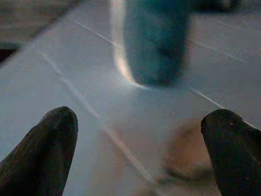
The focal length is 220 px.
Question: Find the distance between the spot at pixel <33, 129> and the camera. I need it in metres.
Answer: 0.076

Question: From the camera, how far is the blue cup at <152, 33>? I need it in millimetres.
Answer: 194

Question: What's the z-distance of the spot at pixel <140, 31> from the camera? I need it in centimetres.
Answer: 19.9

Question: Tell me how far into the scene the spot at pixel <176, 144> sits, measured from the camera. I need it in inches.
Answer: 6.6

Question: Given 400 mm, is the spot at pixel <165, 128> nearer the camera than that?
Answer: yes

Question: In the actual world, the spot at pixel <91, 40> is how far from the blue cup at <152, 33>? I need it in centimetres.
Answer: 17.5

